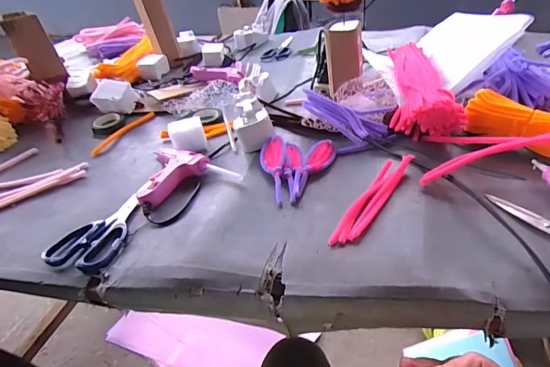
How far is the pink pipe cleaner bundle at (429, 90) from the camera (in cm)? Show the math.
Edges: (415, 43), (415, 138)
Physical size ≈ 15.9 cm
Size in the image = 138 - 43 = 95 px
Focal length ≈ 360 px
Distance = focal length * physical size / size in the image = 360 * 15.9 / 95 = 60.3 cm
